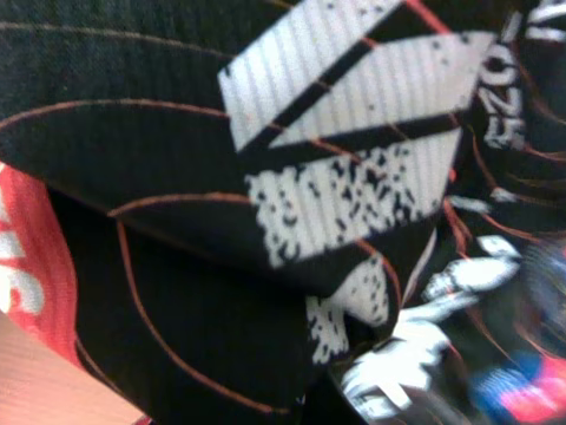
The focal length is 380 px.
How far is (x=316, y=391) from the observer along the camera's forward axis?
6.2 cm

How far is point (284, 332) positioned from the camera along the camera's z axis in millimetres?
62

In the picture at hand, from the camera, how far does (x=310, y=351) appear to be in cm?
6.2

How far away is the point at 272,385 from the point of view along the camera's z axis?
0.193ft

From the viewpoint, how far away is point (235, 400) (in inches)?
2.25
